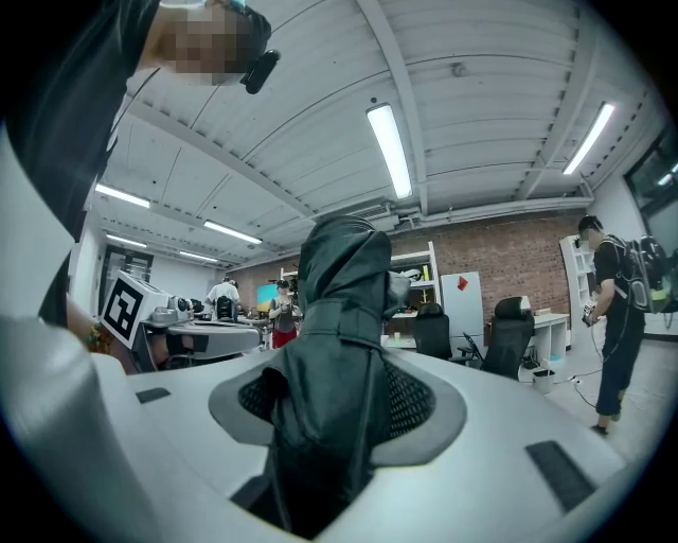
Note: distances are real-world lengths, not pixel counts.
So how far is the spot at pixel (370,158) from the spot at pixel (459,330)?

~2.52m

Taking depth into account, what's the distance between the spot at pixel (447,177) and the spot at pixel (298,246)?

~3.73m

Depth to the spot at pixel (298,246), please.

~4.34m

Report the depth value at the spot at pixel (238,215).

~2.86m

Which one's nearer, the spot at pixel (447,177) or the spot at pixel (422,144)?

The spot at pixel (422,144)

